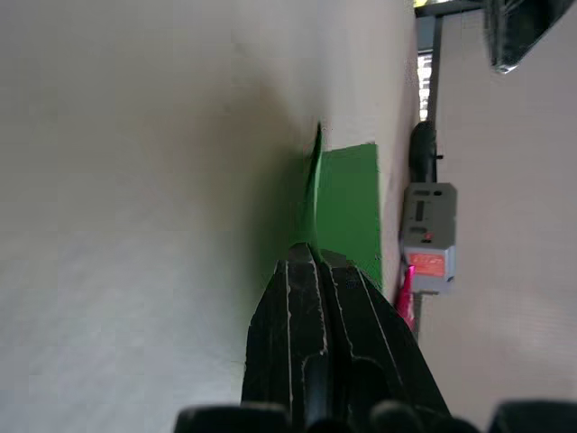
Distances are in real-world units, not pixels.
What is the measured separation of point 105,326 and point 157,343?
18 millimetres

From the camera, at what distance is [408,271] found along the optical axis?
0.47 m

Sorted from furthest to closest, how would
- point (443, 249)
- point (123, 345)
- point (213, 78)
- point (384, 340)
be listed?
point (443, 249), point (213, 78), point (123, 345), point (384, 340)

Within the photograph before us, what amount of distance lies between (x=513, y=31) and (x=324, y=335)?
123mm

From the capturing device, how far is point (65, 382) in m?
0.07

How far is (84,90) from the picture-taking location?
7.2 centimetres

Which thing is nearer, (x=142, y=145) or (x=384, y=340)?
(x=384, y=340)

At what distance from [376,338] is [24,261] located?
0.07 meters

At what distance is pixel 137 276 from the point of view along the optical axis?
85 millimetres

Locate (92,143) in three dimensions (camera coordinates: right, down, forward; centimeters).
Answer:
(-4.2, -1.5, 7.4)

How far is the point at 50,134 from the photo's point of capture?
0.220 ft

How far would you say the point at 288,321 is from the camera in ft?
0.21

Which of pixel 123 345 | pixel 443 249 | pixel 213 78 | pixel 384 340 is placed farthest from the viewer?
pixel 443 249

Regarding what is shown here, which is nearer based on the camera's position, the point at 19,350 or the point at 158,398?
the point at 19,350

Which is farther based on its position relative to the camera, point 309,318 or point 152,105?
point 152,105

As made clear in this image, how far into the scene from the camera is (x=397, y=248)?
44.1 centimetres

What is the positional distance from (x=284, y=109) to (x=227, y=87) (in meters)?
0.04

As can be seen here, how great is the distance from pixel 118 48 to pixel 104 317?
0.198 ft

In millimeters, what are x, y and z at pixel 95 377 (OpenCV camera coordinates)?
(-43, 36, 76)

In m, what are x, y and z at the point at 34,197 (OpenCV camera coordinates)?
(-0.048, -0.003, 0.065)

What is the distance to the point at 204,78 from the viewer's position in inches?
4.13

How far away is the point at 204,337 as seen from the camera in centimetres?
10.8

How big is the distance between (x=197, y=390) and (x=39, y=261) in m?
0.06
